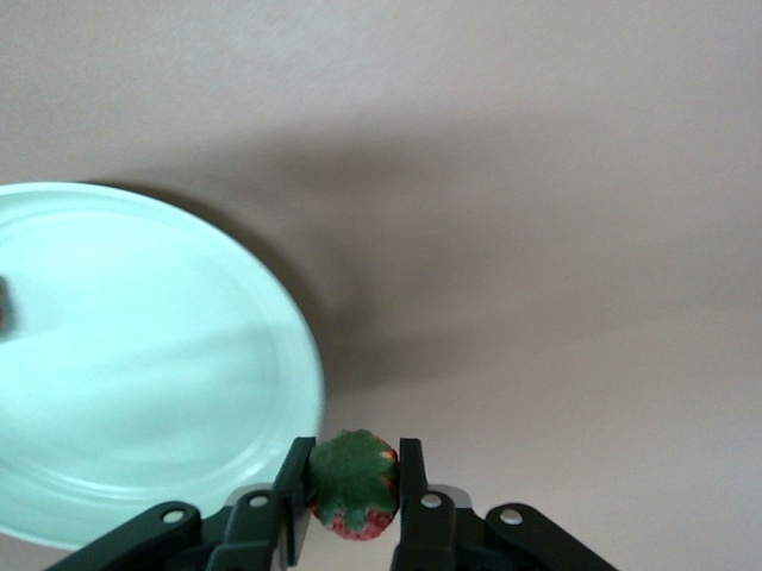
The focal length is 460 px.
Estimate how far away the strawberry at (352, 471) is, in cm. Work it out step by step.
Physical size: about 3.1 cm
Edges: (352, 431), (352, 539)
Size in pixels = 539 - 431 = 108 px
Distance from the camera = focal length * physical size / size in pixels = 460 * 3.1 / 108 = 13.2 cm
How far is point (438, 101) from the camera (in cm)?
20.7
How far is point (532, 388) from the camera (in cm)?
27.2
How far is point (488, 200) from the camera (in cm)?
22.6
